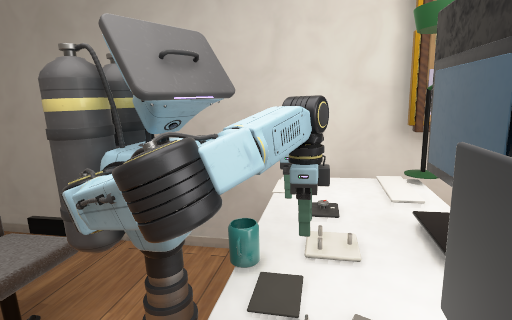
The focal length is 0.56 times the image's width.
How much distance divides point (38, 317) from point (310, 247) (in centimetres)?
180.1

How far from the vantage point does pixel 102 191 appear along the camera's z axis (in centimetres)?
35.9

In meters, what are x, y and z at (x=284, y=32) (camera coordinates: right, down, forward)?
(0.210, -0.938, 2.160)

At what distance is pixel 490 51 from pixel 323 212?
2.651ft

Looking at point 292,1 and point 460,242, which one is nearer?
point 460,242

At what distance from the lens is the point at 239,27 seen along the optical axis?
7.294 feet

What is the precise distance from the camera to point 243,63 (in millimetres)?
2271

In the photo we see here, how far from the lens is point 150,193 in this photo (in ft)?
0.929

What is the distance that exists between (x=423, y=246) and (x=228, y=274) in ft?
4.930

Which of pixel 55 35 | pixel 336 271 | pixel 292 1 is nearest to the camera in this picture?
pixel 336 271

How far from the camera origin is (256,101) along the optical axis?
7.577ft

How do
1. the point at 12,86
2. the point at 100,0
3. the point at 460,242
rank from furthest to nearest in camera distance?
1. the point at 12,86
2. the point at 100,0
3. the point at 460,242

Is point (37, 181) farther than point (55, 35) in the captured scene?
Yes

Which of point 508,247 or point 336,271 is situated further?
point 336,271

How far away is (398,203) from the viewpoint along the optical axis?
141.8cm

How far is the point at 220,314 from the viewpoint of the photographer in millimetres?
725

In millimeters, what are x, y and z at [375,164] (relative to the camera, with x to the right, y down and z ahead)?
(899, 34, 2209)

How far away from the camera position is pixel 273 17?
7.073 ft

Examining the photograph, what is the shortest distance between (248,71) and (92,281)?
1949 mm

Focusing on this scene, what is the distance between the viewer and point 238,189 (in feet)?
8.189

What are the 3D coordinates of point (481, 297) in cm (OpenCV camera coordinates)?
(25.6, 15.6, 33.3)

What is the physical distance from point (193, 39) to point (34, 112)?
9.292 ft

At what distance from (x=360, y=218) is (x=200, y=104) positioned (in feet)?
2.929
